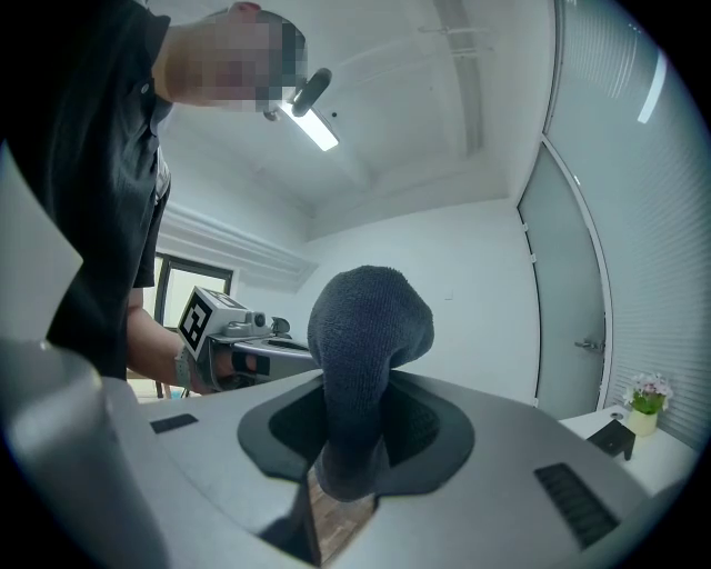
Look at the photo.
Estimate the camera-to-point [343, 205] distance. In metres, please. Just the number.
2.61

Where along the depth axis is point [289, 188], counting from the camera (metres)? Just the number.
2.44

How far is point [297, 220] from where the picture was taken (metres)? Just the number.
2.70

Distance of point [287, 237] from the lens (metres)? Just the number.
2.53

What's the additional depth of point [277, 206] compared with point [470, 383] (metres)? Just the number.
1.06

